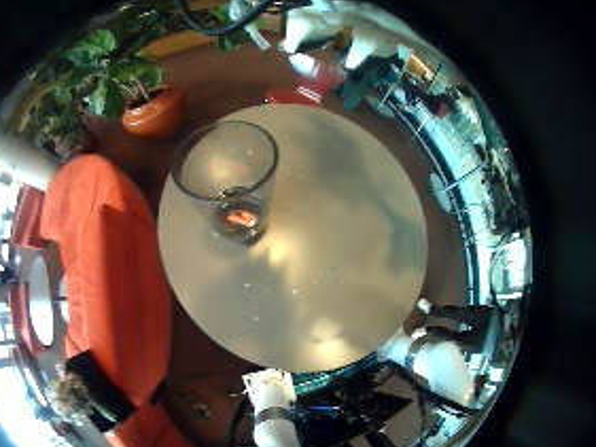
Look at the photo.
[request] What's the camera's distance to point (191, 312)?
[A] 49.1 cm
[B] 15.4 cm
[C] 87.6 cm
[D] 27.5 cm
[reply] [D] 27.5 cm
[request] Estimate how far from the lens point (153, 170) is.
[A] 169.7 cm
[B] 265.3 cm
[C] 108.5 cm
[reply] [C] 108.5 cm
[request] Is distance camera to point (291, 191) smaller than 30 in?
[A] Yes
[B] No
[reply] [A] Yes
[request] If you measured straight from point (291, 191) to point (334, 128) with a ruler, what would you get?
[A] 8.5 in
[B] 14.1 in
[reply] [B] 14.1 in
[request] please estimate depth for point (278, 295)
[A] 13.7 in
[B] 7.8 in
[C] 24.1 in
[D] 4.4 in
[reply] [A] 13.7 in
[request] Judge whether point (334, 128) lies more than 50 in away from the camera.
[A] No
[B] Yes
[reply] [A] No
